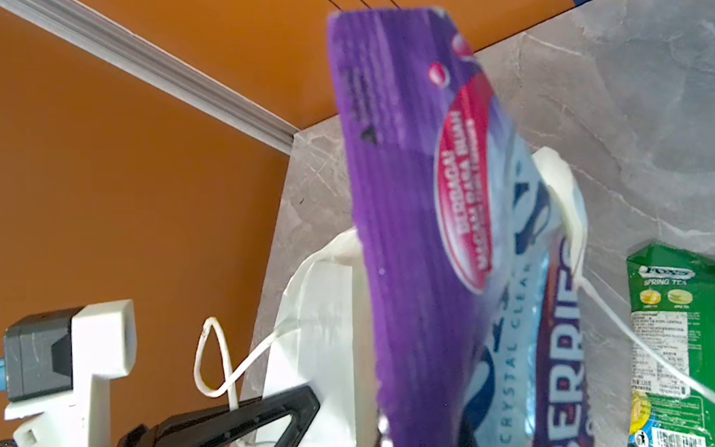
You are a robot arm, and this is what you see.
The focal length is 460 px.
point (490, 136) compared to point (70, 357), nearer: point (490, 136)
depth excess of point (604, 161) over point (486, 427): 35.8 centimeters
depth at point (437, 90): 7.5 centimeters
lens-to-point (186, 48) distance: 78.8 centimeters
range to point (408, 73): 7.2 centimeters
